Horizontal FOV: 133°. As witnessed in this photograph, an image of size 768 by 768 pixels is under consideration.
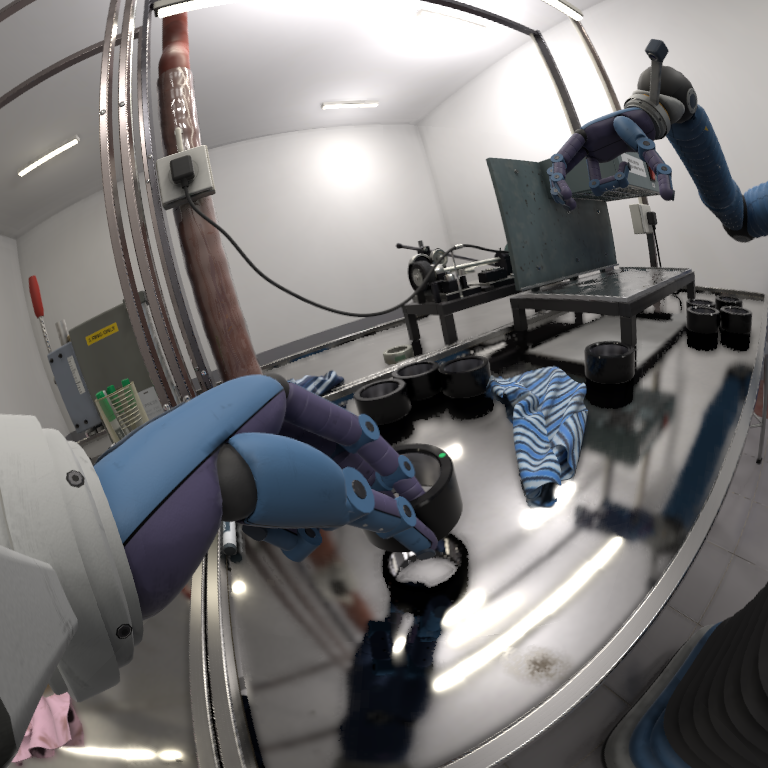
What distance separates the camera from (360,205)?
327.4cm

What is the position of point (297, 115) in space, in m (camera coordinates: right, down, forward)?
(-0.860, -2.669, 2.439)

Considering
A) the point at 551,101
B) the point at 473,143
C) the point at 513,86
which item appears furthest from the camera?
the point at 473,143

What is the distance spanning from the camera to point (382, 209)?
3382 millimetres

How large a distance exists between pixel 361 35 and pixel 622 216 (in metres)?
2.326

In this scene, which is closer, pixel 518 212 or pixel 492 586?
pixel 492 586

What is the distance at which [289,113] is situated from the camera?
235.2 centimetres

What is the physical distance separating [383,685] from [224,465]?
13.9 centimetres

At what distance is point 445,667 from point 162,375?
38.5cm

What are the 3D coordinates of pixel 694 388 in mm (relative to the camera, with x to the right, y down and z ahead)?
(352, 5, 256)

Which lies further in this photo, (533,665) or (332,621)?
(332,621)

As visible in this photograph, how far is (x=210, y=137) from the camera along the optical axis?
7.385 ft

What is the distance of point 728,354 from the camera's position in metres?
0.285

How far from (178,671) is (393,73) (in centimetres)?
351.8

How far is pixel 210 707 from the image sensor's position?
94mm

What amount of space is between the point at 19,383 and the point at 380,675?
3.747 metres

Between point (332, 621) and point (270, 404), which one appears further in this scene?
point (332, 621)

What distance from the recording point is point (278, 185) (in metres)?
2.877

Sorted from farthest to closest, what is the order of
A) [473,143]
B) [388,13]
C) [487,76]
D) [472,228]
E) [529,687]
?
1. [472,228]
2. [473,143]
3. [487,76]
4. [388,13]
5. [529,687]

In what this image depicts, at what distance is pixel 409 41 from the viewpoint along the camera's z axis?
5.083 feet

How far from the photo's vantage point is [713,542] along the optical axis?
0.599 metres

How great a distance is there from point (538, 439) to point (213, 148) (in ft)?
12.597

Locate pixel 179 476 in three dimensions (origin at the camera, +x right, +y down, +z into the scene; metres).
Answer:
(-0.046, 0.021, 0.062)
